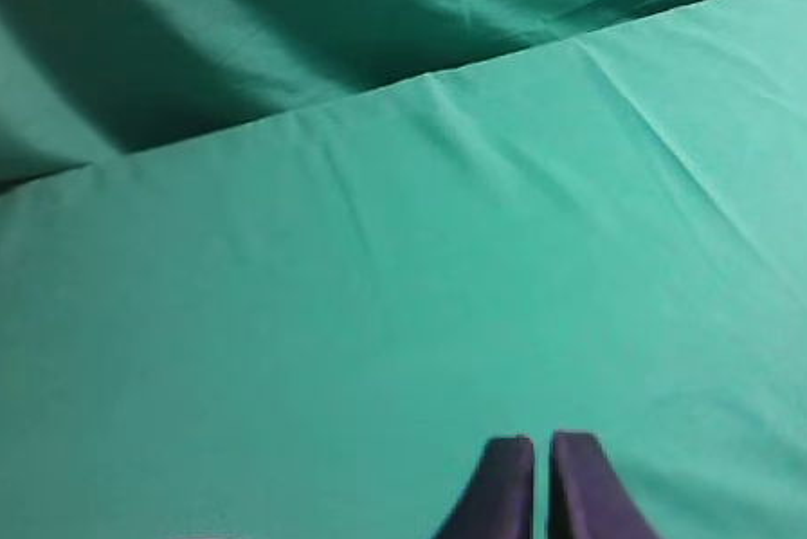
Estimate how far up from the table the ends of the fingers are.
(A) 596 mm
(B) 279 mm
(B) 279 mm
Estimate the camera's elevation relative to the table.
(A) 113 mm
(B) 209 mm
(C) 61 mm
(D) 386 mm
(D) 386 mm
